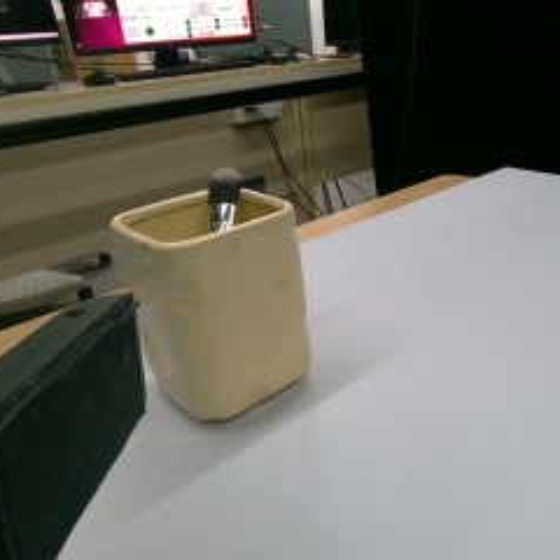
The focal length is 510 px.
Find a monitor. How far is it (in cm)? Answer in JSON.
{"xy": [113, 26], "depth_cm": 162.4}
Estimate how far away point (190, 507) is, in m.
0.233
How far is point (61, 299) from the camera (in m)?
1.833
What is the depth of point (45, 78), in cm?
188.4
